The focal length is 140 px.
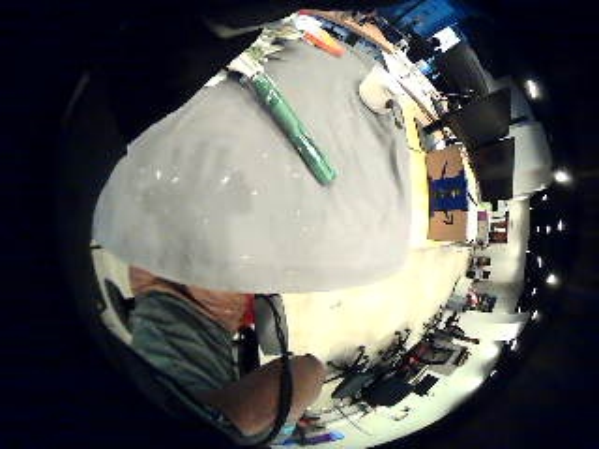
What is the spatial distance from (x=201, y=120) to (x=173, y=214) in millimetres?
166

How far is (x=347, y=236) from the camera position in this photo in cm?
31.6

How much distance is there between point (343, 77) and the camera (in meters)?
0.362

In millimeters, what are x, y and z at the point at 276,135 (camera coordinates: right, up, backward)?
(-50, 132, -257)

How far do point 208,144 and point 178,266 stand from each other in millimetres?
204

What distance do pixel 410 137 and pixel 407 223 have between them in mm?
452

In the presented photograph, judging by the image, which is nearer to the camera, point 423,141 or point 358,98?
point 358,98

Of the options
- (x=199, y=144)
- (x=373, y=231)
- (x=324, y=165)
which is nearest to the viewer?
(x=199, y=144)

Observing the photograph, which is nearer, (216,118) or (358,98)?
(216,118)

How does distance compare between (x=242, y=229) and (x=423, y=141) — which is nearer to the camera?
(x=242, y=229)

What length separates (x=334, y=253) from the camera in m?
0.297

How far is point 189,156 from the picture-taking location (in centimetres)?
19.0

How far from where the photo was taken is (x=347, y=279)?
31.0 centimetres

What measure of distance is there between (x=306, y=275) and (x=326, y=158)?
24.9 cm

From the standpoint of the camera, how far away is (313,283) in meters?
0.272

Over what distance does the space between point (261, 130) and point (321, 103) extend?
17.8cm

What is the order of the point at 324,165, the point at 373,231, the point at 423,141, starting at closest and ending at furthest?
1. the point at 324,165
2. the point at 373,231
3. the point at 423,141

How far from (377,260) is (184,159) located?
49.0 centimetres

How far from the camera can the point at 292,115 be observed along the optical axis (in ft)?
0.789

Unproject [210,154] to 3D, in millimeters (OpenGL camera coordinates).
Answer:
(-151, 83, -205)

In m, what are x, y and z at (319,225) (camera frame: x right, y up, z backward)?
(0.033, -0.042, -0.286)

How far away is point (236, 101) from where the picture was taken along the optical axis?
0.737ft

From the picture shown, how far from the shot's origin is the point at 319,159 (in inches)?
10.43
